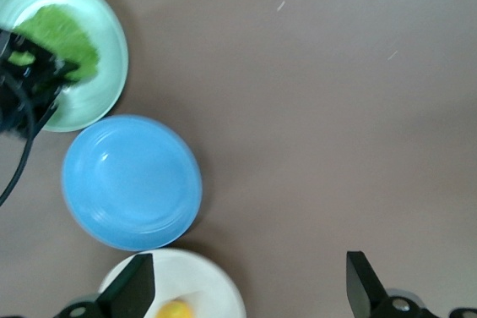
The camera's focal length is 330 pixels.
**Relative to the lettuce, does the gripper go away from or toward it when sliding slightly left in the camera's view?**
toward

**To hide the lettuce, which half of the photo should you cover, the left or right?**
left

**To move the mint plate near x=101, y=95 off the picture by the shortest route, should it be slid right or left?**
left

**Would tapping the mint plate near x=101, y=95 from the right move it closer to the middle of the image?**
no

